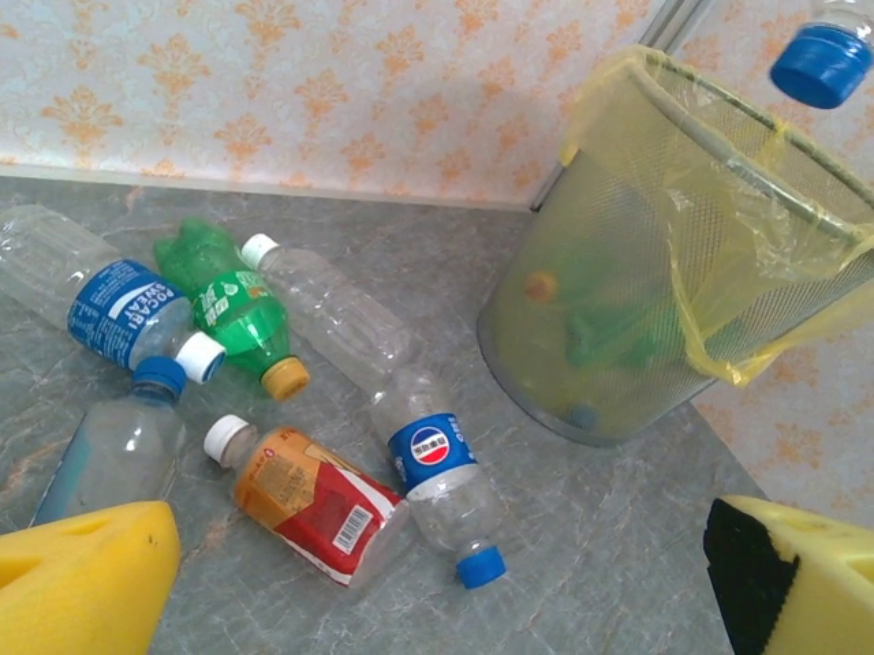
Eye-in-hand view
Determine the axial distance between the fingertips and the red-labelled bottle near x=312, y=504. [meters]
0.161 m forward.
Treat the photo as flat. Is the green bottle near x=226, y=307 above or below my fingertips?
In the photo, the green bottle near x=226, y=307 is above the fingertips.
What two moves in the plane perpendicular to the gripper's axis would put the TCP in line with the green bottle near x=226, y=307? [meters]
The sideways and vertical offset from the gripper's axis to the green bottle near x=226, y=307 is 0.148 m to the left and 0.078 m down.
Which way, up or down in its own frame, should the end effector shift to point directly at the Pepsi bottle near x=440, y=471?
In the end effector's frame, pointing straight at the Pepsi bottle near x=440, y=471 requires the gripper to move down.
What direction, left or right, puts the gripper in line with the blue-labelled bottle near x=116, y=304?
Easy: left.
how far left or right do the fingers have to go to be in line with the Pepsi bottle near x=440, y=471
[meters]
It comes to 0.002 m to the right.
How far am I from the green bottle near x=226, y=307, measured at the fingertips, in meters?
Estimated at 0.320 m.
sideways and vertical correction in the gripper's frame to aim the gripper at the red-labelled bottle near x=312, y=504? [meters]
To center the red-labelled bottle near x=312, y=504 on the tool axis, the gripper moves 0.071 m to the left and 0.151 m down.
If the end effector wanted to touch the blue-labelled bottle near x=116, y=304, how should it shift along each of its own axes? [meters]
Move 0.201 m to the left, 0.060 m down and 0.234 m forward.
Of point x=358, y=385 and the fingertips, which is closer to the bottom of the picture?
The fingertips are nearer the bottom of the picture than point x=358, y=385.
